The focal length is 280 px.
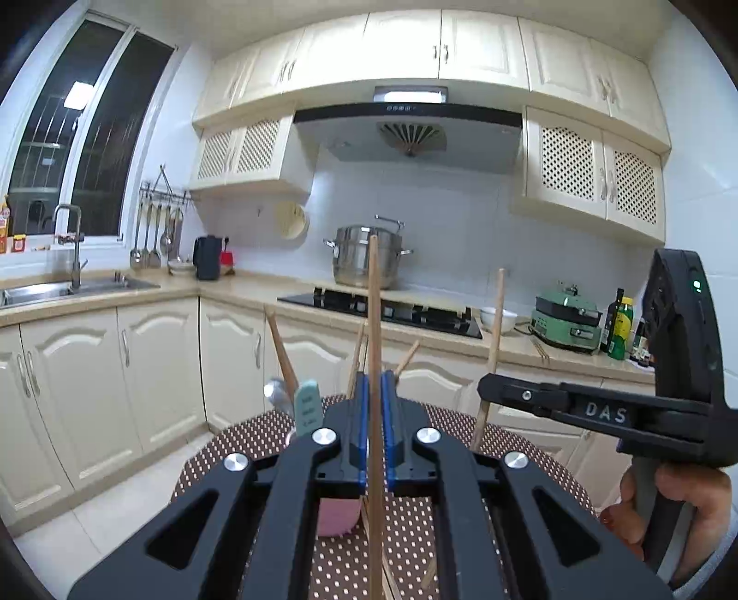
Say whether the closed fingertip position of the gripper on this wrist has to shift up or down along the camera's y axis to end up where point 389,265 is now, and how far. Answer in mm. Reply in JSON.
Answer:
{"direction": "up", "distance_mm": 208}

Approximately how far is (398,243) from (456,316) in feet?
1.230

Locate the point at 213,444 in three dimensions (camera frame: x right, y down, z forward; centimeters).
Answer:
(-23.0, 19.6, 33.2)

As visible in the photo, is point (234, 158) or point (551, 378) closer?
point (551, 378)

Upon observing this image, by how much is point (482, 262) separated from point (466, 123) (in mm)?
670

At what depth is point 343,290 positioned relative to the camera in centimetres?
104.3

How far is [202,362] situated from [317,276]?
0.768m

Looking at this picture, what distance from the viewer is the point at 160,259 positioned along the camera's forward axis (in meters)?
1.326

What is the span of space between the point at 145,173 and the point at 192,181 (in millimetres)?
348

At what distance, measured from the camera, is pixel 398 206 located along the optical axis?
4.501ft

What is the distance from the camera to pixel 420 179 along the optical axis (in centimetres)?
132.0

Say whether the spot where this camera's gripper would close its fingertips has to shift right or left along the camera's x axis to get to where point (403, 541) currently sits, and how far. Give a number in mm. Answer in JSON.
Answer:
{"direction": "right", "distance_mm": 35}

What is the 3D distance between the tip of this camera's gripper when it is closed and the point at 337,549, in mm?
225

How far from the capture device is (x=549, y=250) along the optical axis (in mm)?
1161

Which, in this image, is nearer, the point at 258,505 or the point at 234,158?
the point at 258,505

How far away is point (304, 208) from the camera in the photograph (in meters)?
1.513

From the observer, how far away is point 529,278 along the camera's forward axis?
121.3 cm

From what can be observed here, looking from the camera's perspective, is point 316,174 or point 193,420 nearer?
point 193,420

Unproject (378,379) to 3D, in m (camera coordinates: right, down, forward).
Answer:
(0.003, 0.031, 0.122)

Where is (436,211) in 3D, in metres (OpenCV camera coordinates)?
(0.320, -0.479, 1.318)

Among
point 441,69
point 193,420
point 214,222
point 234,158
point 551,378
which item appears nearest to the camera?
point 551,378

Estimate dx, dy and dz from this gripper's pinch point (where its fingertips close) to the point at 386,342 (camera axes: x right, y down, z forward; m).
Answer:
(0.046, 0.067, 0.745)

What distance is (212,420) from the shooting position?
120.6cm

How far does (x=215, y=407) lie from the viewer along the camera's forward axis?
1180 millimetres

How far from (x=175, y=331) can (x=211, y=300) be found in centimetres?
21.4

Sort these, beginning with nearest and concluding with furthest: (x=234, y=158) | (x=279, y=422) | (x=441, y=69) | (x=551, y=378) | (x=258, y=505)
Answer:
(x=258, y=505)
(x=279, y=422)
(x=551, y=378)
(x=441, y=69)
(x=234, y=158)

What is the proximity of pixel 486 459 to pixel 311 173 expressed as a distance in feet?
5.366
